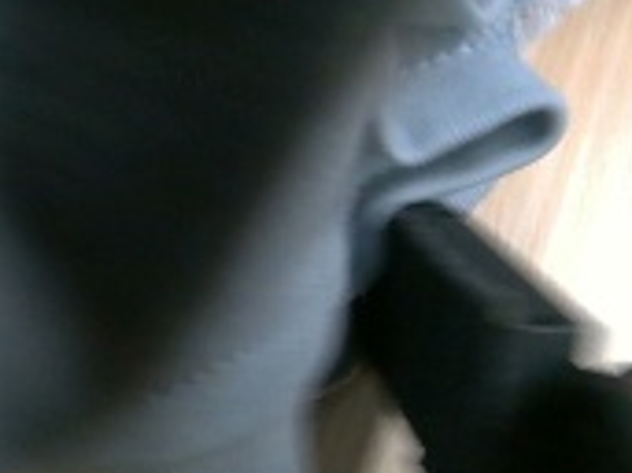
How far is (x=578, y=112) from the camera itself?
0.452 feet

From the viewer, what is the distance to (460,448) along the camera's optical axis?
79 mm

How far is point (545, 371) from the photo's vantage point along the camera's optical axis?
0.07 metres

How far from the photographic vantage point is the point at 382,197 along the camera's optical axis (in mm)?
94

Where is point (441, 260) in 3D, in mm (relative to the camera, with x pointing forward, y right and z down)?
(85, 12, 2)

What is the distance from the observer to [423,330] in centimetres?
8.6

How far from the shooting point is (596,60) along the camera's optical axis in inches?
5.61

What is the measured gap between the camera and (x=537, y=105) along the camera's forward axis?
102mm

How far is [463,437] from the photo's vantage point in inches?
3.07

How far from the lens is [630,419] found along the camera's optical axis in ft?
0.23
